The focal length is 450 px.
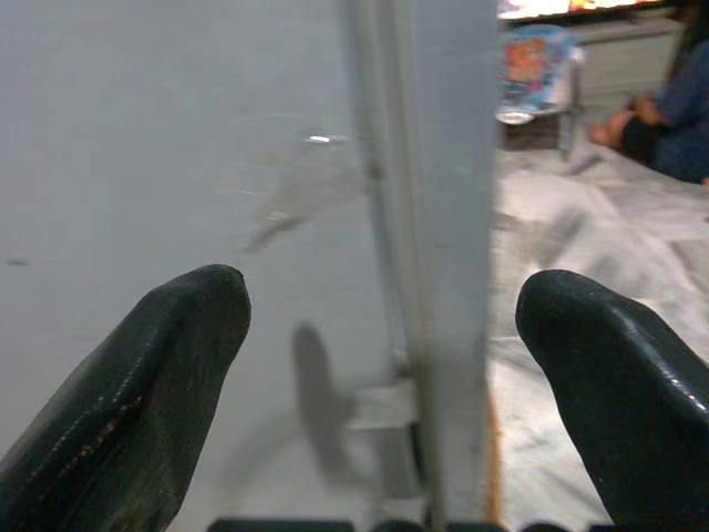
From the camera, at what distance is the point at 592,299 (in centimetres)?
8.1

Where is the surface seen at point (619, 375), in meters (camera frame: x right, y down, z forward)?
(0.041, 0.017, 0.071)

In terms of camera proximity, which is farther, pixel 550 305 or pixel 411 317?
pixel 411 317

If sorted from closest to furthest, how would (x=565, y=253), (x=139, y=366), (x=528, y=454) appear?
1. (x=139, y=366)
2. (x=528, y=454)
3. (x=565, y=253)

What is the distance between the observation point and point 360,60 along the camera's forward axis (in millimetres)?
137

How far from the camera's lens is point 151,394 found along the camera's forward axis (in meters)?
0.063

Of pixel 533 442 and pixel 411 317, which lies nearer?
pixel 411 317

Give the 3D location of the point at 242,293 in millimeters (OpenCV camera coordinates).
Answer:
(-34, 7, 132)

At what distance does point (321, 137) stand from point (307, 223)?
0.036 meters

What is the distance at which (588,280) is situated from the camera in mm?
90

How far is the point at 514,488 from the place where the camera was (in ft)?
2.862

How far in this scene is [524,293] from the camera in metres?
0.104

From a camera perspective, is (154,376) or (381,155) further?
(381,155)

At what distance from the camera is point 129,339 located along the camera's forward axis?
0.063m

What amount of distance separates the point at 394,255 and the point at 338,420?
0.378ft

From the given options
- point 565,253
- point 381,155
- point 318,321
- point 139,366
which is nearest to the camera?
point 139,366

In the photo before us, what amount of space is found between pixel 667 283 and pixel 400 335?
1.132 metres

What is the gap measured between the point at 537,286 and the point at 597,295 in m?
0.018

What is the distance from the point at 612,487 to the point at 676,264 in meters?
1.286

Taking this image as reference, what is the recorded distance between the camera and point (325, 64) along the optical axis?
0.140 meters

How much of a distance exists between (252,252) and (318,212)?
0.103 feet

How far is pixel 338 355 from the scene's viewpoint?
221 millimetres

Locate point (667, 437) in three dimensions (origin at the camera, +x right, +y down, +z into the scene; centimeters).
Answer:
(4.3, 2.3, 6.2)
